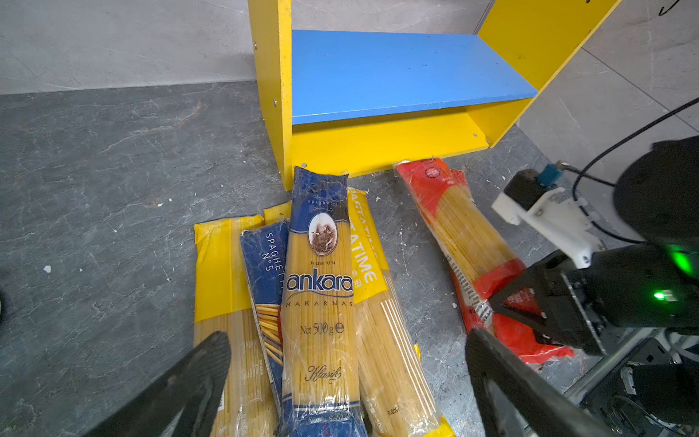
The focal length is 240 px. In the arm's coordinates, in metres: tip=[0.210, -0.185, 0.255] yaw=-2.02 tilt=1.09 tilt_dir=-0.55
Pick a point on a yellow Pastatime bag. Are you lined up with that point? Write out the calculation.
Yellow Pastatime bag: at (246, 417)
Spot straight below the gripper: (314, 374)
Error right in the picture ≈ -0.061 m
Error up in the picture ≈ -0.030 m
Picture right, in the arm's axes = (cos(yaw), sin(yaw)) = (cos(-2.02), sin(-2.02)) = (-0.434, -0.901)
Picture up, in the arm's axes = (-sin(yaw), cos(yaw)) = (0.901, -0.434)
Move = error right · picture right + error up · picture up = -0.061 · (-0.434, -0.901) + (-0.030) · (0.901, -0.434) = (-0.001, 0.068) m
Target = tip + move = (0.210, -0.185) + (-0.001, 0.068) = (0.209, -0.117) m
Length of the move = √((-0.001)² + 0.068²) = 0.068 m
Lined up (within 0.02 m)? 0.068 ≥ 0.02, so no
